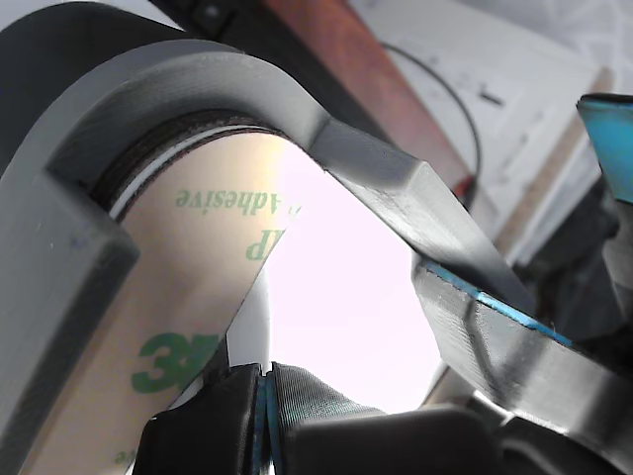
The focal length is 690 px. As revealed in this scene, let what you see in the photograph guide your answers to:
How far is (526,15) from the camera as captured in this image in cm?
204.6

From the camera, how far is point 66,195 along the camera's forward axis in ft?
0.26

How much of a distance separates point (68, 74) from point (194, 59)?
0.073ft

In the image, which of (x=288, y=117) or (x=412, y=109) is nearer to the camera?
(x=288, y=117)

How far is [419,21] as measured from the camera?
79.02 inches

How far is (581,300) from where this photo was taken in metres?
2.07

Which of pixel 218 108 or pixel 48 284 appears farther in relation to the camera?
pixel 218 108

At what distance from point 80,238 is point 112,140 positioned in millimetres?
22

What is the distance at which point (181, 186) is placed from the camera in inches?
3.75

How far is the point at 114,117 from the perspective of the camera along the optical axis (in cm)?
9.0

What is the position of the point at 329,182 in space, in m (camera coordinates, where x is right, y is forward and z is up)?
(0.000, 0.121, 0.012)

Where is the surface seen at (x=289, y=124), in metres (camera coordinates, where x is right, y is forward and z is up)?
(-0.007, 0.116, 0.022)

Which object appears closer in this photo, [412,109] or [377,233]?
[377,233]

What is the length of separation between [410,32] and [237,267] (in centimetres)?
202.4

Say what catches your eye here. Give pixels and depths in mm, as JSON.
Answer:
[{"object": "grey fixture wall", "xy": [59, 257], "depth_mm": 76}, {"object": "tan liner", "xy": [168, 297], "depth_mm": 103}]

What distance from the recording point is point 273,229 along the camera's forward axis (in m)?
0.11

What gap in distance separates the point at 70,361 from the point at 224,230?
3.7 cm

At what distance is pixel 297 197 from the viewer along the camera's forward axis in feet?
0.37
